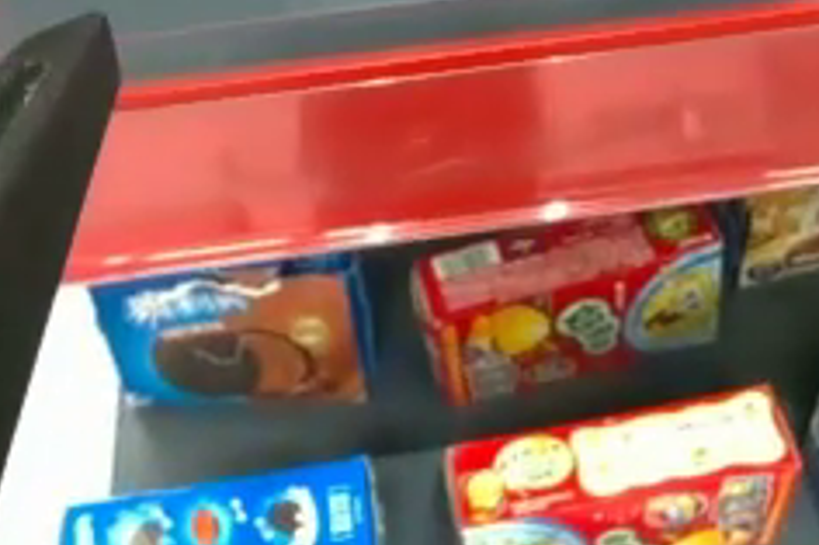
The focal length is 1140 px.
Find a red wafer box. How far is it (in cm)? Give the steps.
Location: (619, 494)
Opposite edges: (460, 525), (797, 459)
Span in the image = √((797 - 460)² + (525 - 459)²) = 343 px
True span ≈ 15.0 cm
Depth = focal length × true span / span in the image = 1140 × 15.0 / 343 = 49.9 cm
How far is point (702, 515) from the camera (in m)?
0.513
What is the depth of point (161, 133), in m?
0.215
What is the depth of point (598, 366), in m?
0.605
